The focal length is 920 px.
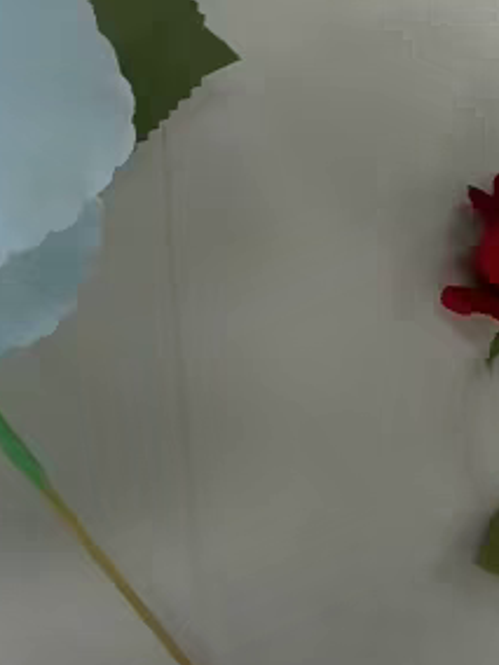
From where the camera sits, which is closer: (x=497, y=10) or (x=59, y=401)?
(x=59, y=401)

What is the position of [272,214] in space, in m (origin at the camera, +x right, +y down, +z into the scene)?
(0.007, -0.036, 0.276)

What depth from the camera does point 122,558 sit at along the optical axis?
0.869 ft

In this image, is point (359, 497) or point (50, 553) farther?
point (359, 497)

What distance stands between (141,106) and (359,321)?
0.097 meters

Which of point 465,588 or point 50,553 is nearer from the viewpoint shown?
point 50,553

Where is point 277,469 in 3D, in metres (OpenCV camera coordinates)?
(0.009, 0.040, 0.280)

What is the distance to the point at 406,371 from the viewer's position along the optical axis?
29.5 centimetres

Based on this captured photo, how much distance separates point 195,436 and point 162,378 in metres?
0.020

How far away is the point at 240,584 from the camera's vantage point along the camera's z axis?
278 millimetres

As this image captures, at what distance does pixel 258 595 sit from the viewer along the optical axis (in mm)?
280

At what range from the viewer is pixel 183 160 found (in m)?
0.265

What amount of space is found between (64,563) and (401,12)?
0.638 ft

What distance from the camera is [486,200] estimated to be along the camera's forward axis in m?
0.295

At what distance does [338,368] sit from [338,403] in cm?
1.1

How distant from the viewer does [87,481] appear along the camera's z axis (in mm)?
260

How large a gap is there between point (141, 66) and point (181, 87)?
0.014 m

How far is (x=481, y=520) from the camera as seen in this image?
0.308 m

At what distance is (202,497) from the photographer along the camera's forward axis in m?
0.272

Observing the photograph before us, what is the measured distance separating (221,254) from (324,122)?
5.3 cm

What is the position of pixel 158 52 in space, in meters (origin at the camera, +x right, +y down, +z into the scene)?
(-0.024, -0.074, 0.237)
